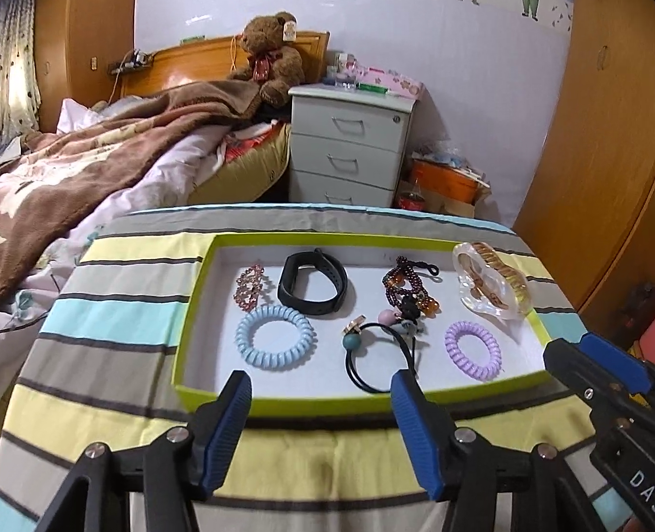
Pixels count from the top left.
- How far away does the spot at pixel (446, 206) sit from the point where this was shot?
- around 1117 millimetres
- how far away is the spot at pixel (505, 144) from the camera in this shot
- around 1110 millimetres
- Can you tell how far the spot at pixel (226, 518) is from the camera?
- around 109 millimetres
- How far away from the viewer does the spot at pixel (466, 92) sit?
- around 1048 millimetres
- What's the difference between how far the spot at pixel (321, 256) is and how far the spot at pixel (198, 472) is from the camera?
- around 200 millimetres
